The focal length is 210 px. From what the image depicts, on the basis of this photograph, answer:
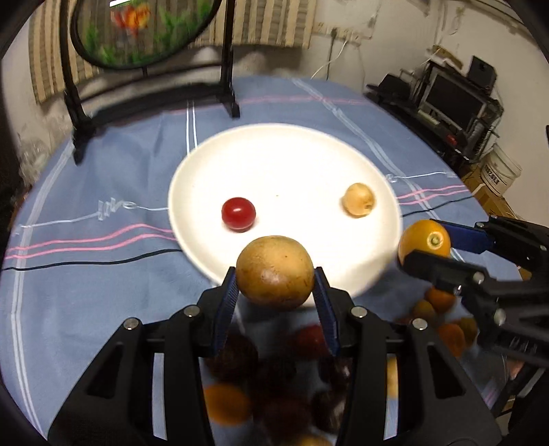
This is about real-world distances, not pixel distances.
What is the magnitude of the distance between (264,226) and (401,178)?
24.3 centimetres

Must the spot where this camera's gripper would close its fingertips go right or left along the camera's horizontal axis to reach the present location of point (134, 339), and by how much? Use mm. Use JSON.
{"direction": "left", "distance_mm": 50}

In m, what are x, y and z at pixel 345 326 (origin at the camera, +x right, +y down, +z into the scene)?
(0.028, 0.042, 0.071)

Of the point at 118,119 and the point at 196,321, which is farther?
the point at 118,119

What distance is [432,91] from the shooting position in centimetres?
95.8

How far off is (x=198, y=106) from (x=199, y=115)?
0.165 ft

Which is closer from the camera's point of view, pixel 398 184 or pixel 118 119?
pixel 398 184

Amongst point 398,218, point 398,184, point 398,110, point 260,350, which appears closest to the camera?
point 260,350

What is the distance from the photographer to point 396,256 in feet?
0.701

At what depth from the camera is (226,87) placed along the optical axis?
0.372m

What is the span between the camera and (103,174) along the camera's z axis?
0.235 meters

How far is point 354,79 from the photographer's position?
3.458ft

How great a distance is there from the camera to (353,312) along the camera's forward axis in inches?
2.93

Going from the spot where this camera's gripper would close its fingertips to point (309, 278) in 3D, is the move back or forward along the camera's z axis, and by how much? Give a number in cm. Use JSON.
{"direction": "back", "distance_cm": 2.2}

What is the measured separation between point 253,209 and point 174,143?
207 mm

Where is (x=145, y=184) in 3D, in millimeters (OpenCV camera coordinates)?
(-169, -43, 238)

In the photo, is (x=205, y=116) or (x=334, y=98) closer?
(x=205, y=116)

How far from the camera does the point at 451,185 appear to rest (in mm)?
313

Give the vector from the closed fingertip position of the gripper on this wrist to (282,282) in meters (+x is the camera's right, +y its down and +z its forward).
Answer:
(0.004, -0.003, -0.031)

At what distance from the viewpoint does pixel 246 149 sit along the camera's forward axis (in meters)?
0.277

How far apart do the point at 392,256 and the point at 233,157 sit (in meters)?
0.223

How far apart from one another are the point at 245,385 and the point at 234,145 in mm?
270

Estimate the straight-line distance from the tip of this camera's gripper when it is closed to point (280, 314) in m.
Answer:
0.057

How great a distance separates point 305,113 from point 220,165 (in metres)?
0.242

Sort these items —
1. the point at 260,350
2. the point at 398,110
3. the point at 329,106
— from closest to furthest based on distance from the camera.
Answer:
1. the point at 260,350
2. the point at 329,106
3. the point at 398,110

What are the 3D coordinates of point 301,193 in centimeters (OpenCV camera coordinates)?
(3.3, -2.9, 25.1)

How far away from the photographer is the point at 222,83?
14.64 inches
